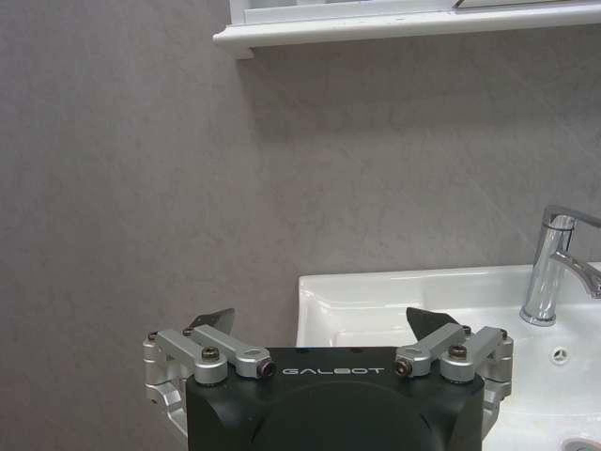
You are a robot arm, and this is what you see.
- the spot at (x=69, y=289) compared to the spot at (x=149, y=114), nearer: the spot at (x=149, y=114)
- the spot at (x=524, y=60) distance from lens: 55.1 centimetres
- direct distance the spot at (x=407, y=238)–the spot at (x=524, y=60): 32.2 centimetres
